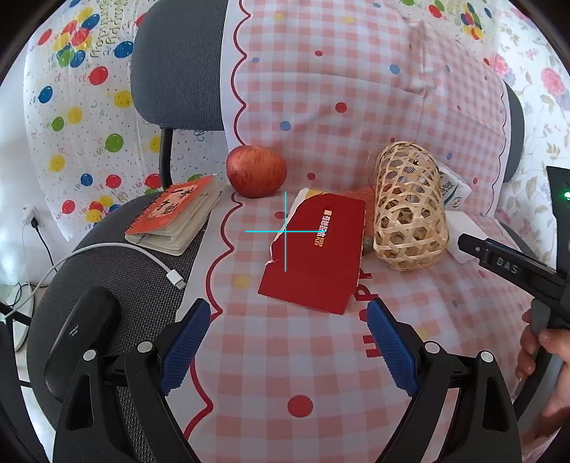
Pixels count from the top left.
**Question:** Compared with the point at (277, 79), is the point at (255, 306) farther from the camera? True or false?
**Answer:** false

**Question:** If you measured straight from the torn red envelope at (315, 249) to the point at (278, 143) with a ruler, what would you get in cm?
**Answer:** ~17.5 cm

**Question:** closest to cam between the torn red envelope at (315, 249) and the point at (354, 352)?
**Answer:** the point at (354, 352)

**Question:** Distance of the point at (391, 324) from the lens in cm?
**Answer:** ~8.3 cm

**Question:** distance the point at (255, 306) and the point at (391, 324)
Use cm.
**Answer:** ~10.4 cm

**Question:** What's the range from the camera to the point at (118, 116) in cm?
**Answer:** ~29.0 cm

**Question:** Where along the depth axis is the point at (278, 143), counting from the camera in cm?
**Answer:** ~28.3 cm

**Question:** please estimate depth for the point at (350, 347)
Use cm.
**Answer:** ~13.7 cm

